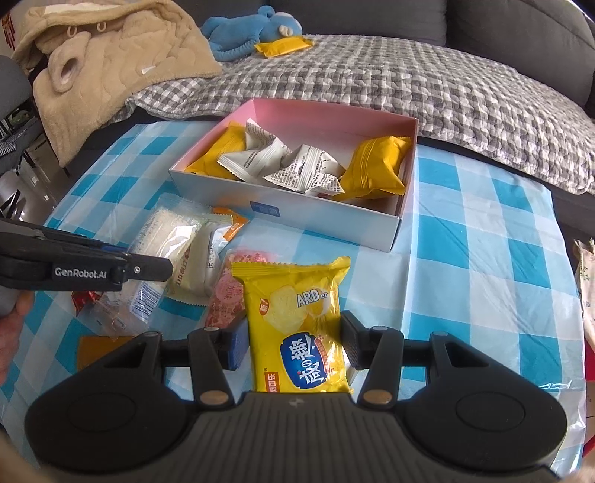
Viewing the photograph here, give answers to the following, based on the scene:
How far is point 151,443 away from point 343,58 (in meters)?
0.589

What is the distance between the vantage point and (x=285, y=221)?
0.269 meters

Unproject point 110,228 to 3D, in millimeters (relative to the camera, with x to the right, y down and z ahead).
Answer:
(-249, -33, 312)

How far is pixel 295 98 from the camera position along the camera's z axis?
1.279ft

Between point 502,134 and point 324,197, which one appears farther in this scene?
point 502,134

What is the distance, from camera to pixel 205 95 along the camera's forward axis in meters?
0.444

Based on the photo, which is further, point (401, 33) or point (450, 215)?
point (401, 33)

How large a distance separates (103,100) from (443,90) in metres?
0.742

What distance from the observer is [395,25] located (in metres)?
0.562

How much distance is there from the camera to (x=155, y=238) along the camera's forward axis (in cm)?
20.9

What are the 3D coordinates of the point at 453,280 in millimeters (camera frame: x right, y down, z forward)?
(142, 25, 219)

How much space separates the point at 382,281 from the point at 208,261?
5.85 inches

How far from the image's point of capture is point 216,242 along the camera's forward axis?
0.231 meters

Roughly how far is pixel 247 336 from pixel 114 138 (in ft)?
2.324

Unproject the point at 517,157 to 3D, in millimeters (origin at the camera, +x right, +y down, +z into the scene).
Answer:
(334, -144, 297)

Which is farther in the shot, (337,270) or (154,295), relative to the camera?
(154,295)

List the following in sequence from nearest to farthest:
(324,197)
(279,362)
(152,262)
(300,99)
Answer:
(279,362) < (152,262) < (324,197) < (300,99)

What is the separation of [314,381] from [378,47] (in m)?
0.719

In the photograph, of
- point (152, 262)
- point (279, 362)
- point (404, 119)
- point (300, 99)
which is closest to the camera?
point (279, 362)

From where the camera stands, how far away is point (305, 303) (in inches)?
5.17

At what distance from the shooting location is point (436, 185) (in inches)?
11.50

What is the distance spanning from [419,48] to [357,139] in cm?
46.0

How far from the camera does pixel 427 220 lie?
26.1 cm
